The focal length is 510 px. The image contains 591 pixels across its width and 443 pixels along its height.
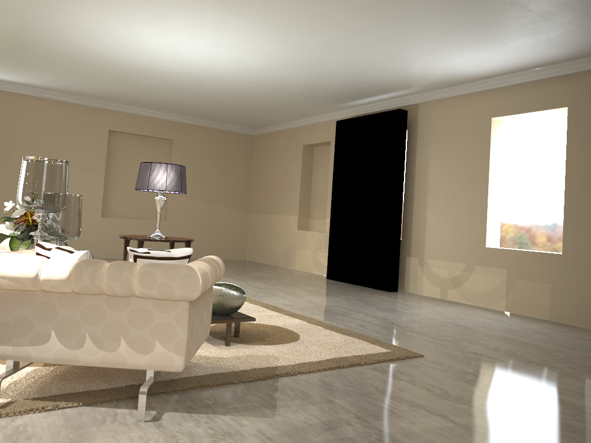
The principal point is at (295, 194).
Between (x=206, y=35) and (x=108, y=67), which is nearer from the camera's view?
(x=206, y=35)

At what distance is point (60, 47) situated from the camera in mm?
5256

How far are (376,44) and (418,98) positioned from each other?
5.53 feet

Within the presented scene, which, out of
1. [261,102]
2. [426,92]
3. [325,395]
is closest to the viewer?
[325,395]

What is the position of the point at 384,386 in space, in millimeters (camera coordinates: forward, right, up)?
(2395, 415, -900)

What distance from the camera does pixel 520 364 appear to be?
2973 mm

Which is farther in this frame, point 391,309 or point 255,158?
point 255,158

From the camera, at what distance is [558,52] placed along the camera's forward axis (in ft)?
14.7

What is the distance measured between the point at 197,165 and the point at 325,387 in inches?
262

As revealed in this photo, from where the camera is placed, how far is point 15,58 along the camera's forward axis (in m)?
5.79

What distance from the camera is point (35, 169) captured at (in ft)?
8.90

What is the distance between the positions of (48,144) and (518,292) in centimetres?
636

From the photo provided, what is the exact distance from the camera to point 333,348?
3004 millimetres

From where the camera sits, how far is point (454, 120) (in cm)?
567

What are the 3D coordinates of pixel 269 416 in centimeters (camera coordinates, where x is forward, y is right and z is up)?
(193, -10, -84)

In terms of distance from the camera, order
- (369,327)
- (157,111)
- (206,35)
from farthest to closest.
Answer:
(157,111) → (206,35) → (369,327)

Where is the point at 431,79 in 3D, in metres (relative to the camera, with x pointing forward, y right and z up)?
(5.52, 1.47, 1.23)

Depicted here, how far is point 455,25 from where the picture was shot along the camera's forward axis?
13.2 ft

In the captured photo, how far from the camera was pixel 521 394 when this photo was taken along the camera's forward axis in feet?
7.88

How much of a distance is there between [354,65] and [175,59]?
6.20 feet

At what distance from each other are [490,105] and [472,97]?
257 millimetres

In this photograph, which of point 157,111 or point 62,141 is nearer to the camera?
point 62,141

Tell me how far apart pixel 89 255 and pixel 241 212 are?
279 inches
